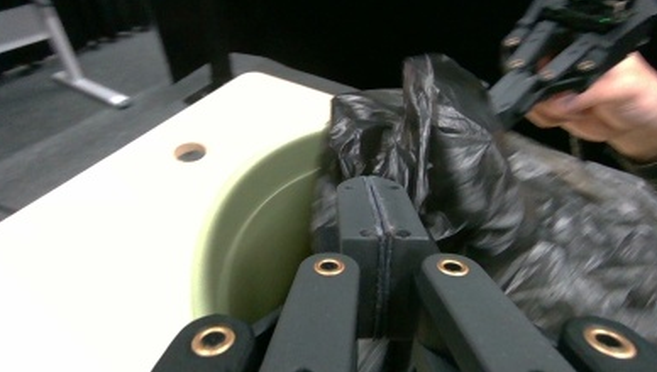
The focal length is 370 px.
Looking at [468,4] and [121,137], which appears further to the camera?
[121,137]

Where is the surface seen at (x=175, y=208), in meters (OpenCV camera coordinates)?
(-0.184, 0.027, 0.444)

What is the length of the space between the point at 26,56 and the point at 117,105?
2.283ft

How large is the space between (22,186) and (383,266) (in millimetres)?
1712

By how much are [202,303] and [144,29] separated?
2.757m

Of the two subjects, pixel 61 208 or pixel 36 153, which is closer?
pixel 61 208

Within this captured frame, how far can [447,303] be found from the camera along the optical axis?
0.199ft

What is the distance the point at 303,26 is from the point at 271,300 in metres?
1.506

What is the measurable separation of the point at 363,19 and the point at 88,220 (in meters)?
1.268

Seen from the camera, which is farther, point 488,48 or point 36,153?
point 36,153

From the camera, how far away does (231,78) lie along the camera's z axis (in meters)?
1.781

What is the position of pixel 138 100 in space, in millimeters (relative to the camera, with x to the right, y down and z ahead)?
(-934, -420, 1809)

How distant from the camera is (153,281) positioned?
1.223 feet

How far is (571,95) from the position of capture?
265 millimetres

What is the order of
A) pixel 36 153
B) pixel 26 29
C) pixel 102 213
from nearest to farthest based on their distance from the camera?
pixel 102 213, pixel 36 153, pixel 26 29

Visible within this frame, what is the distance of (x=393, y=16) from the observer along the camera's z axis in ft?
4.400

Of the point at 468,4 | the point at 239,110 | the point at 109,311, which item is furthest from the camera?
the point at 468,4

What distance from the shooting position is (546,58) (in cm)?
24.9

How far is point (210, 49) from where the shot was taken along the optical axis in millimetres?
1670

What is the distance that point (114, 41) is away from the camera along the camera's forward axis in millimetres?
2265

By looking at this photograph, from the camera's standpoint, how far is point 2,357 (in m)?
0.315

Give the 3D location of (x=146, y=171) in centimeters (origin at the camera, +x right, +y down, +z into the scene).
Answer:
(-24.0, -1.9, 48.8)

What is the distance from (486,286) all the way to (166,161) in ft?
1.669
